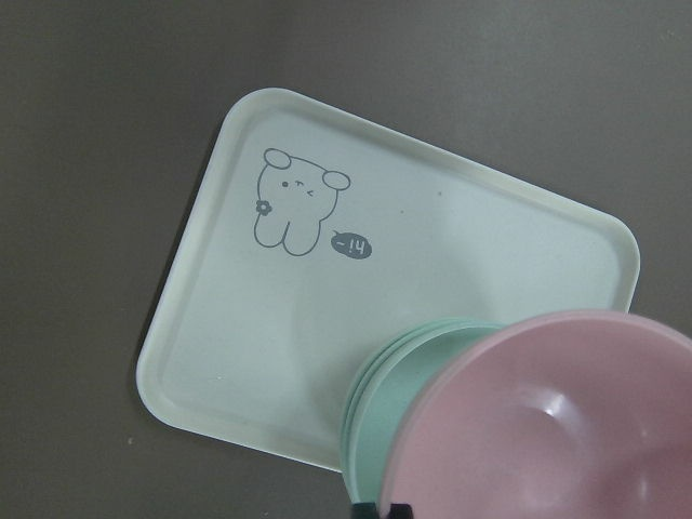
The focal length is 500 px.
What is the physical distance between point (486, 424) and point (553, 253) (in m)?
0.185

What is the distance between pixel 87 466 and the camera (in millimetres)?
308

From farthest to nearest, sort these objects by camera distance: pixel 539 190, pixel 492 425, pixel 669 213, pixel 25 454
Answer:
1. pixel 669 213
2. pixel 539 190
3. pixel 25 454
4. pixel 492 425

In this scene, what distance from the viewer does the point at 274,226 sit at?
32.8cm

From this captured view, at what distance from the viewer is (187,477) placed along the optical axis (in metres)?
0.318

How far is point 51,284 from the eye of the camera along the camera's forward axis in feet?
1.002

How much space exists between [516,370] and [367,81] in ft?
0.717

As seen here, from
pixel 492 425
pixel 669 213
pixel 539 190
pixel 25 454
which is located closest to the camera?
pixel 492 425

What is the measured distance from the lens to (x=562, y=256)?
363mm

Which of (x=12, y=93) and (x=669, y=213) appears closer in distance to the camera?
(x=12, y=93)

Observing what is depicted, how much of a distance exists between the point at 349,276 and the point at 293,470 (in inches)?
5.23

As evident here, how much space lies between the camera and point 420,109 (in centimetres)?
34.6

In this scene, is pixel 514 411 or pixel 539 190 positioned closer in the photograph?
pixel 514 411

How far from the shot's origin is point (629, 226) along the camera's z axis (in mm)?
374

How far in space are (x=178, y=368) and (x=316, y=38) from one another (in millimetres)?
233

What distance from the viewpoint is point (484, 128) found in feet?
1.163

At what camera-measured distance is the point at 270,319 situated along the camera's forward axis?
327mm

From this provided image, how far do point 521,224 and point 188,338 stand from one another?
240mm

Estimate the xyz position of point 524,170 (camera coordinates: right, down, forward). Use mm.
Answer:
(127, -66, 359)

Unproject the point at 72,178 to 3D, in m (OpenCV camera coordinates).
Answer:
(-0.168, -0.051, 0.308)

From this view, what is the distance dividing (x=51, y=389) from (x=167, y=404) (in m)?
0.069

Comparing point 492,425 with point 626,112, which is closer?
point 492,425

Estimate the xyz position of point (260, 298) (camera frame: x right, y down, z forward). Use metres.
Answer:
(-0.056, 0.024, 0.326)
